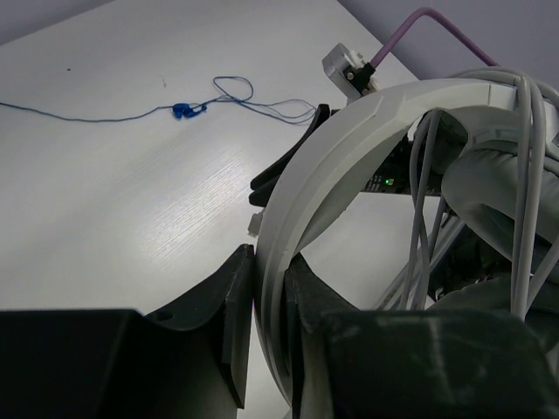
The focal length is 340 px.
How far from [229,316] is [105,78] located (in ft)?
1.972

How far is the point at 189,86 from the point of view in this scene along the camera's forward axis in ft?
1.936

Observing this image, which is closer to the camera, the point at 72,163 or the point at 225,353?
the point at 225,353

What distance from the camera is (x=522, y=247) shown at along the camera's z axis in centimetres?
14.8

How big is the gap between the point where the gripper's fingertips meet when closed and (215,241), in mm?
377

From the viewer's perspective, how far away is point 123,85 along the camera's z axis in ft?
1.827

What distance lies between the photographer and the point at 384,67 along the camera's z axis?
73.0 centimetres

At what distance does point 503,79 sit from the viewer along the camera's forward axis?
13.2 cm

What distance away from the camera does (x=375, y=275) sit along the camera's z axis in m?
0.564

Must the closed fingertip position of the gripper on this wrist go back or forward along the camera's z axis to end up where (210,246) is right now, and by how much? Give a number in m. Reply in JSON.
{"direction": "forward", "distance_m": 0.360}

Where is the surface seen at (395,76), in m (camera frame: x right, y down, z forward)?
(0.243, -0.296, 0.729)

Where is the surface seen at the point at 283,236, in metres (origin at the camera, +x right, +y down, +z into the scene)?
(0.000, 0.007, 0.114)

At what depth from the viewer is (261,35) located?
671 millimetres

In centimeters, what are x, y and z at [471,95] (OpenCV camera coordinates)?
(7.0, -4.4, 12.5)

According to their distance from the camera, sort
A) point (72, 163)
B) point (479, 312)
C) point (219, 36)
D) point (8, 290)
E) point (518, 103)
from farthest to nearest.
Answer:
point (219, 36), point (72, 163), point (8, 290), point (518, 103), point (479, 312)

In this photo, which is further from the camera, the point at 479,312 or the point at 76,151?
the point at 76,151

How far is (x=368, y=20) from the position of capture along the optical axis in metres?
0.759

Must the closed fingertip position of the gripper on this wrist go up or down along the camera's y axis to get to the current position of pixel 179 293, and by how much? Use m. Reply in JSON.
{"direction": "down", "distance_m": 0.095}

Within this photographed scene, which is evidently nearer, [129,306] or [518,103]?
[518,103]

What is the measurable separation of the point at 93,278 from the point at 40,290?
0.204 feet

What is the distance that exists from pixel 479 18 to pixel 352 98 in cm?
50.2

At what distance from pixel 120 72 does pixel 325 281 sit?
0.482 meters

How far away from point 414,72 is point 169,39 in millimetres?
521

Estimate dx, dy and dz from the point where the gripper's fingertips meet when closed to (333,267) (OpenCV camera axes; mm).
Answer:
(88, 69, 400)

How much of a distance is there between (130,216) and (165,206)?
0.165 feet

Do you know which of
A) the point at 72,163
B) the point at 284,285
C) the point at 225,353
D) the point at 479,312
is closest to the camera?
the point at 479,312

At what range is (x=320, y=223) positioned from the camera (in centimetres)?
12.6
